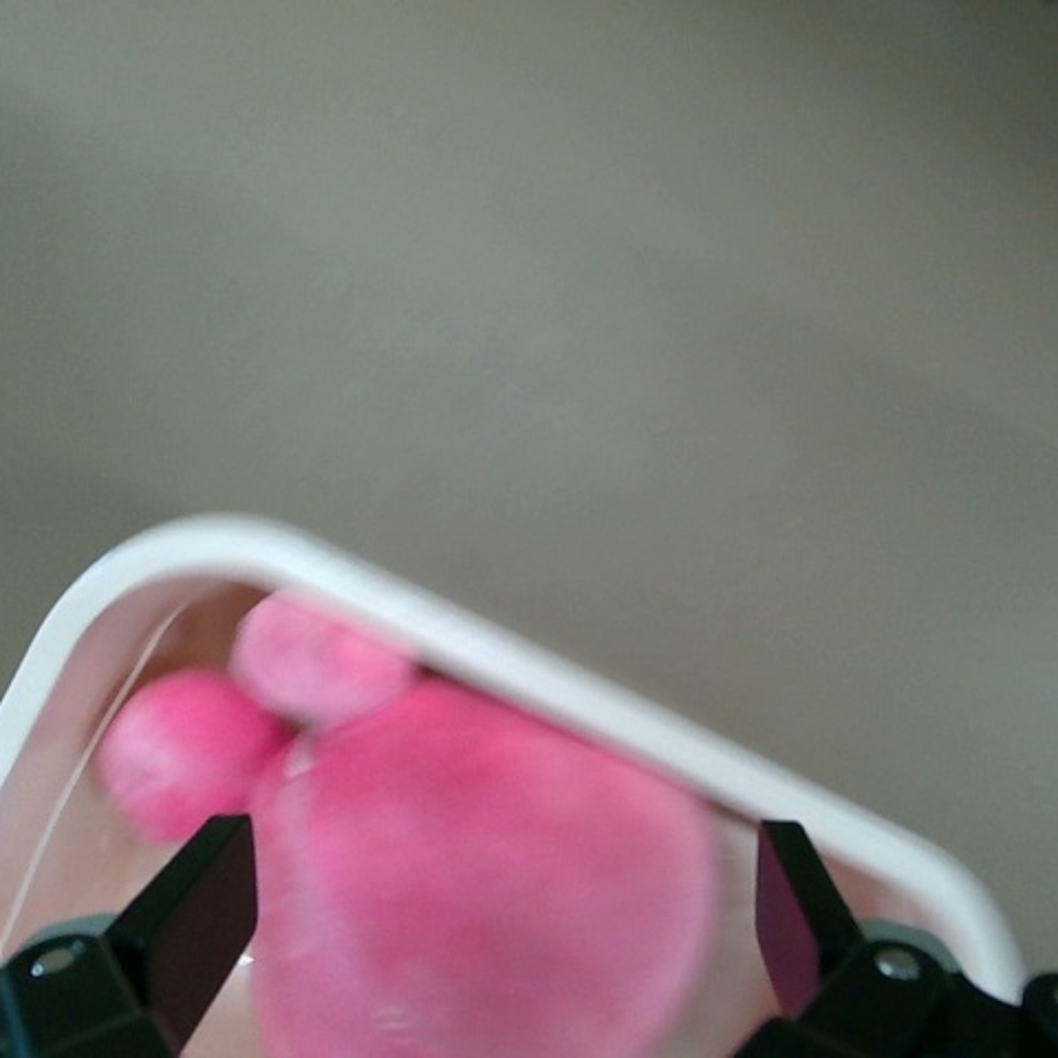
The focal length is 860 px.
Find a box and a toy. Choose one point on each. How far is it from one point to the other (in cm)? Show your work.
Box: pixel (29, 849), depth ≈ 28.5 cm
Toy: pixel (486, 887), depth ≈ 26.8 cm
Gap in the image plane ≈ 15.6 cm
Depth gap = 28.5 - 26.8 = 1.7 cm
Straight-line distance = sqrt(gap in the image plane^2 + depth gap^2) = sqrt(15.6^2 + 1.7^2) = 15.7 cm
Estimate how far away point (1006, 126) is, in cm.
41.2
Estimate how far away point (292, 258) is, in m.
0.398
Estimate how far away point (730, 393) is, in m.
0.405
